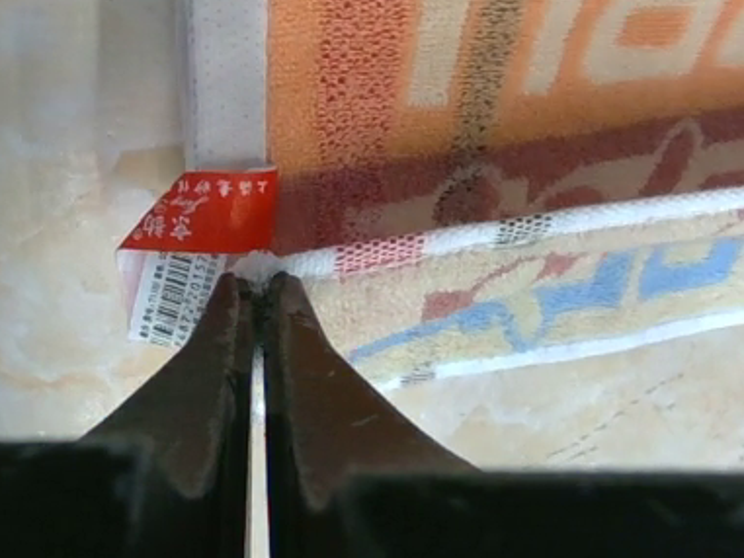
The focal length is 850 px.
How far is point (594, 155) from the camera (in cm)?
20.5
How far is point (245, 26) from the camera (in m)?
0.16
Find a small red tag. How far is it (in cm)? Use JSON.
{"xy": [209, 217], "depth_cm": 16.2}
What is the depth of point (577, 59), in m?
0.19
